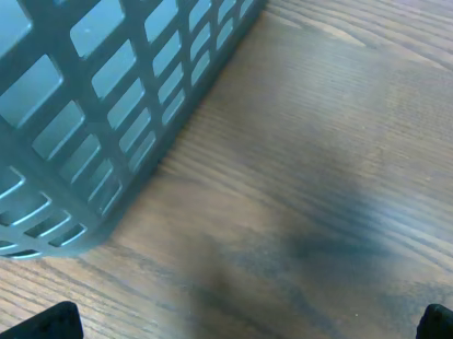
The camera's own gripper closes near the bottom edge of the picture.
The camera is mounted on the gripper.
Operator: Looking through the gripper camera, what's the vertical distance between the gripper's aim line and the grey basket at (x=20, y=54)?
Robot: Up 65mm.
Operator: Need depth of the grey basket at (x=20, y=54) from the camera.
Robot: 101mm.
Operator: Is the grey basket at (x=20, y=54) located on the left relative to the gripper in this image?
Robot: Yes.
